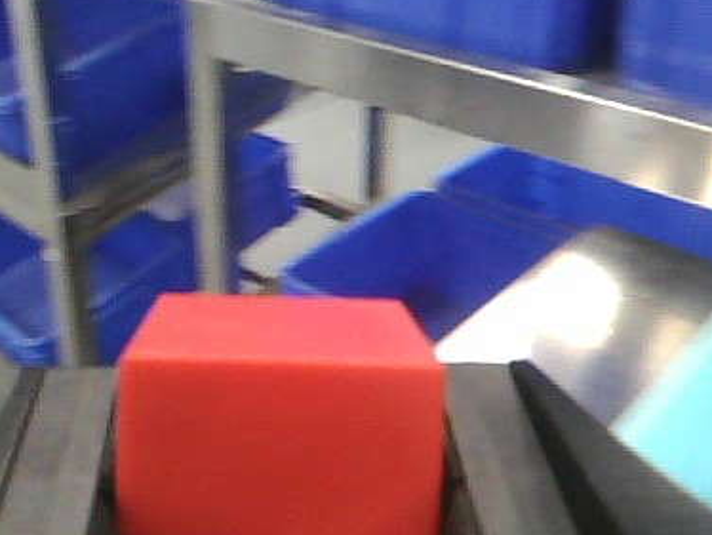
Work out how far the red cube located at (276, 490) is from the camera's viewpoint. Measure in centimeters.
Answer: 9.5 cm from the camera.
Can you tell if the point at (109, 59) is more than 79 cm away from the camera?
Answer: Yep
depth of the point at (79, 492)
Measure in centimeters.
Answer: Somewhere near 8.8 cm.
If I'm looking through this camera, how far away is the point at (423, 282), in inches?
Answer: Estimated at 63.4 in.
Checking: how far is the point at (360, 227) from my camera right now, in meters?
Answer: 1.458 m from the camera.
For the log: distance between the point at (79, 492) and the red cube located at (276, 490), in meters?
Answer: It's about 0.019 m.
